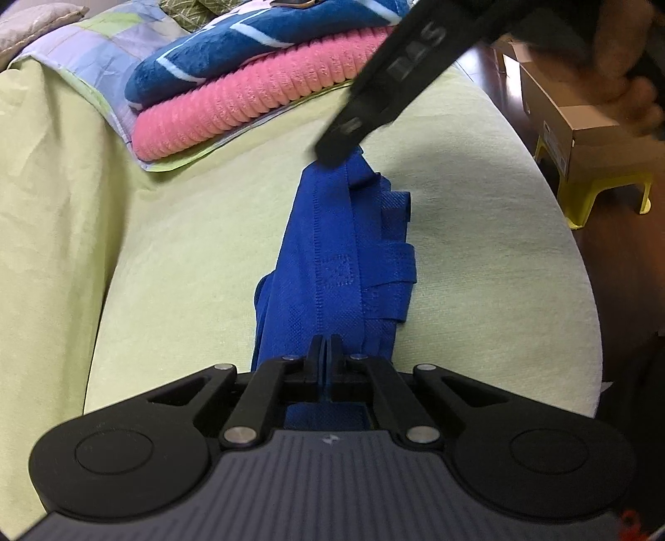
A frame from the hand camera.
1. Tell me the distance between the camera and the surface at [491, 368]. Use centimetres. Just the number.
15.4
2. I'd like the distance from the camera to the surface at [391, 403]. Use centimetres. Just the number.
7.1
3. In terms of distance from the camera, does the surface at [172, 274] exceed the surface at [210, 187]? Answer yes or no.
No.
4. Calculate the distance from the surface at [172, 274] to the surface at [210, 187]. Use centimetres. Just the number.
14.0
